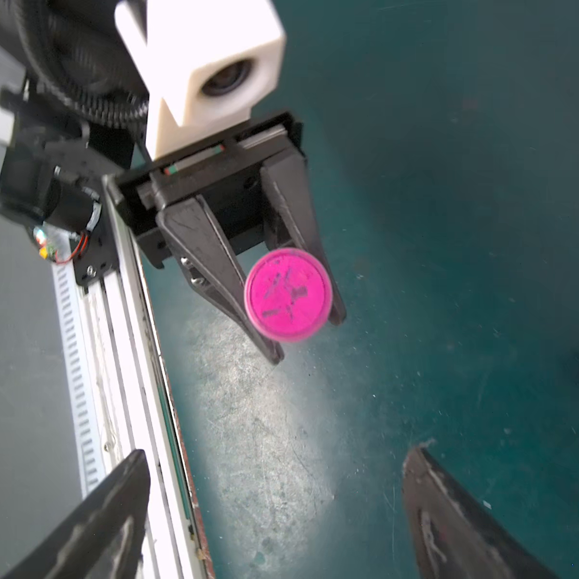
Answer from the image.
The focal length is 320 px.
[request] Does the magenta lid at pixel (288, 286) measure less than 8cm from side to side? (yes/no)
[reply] Yes.
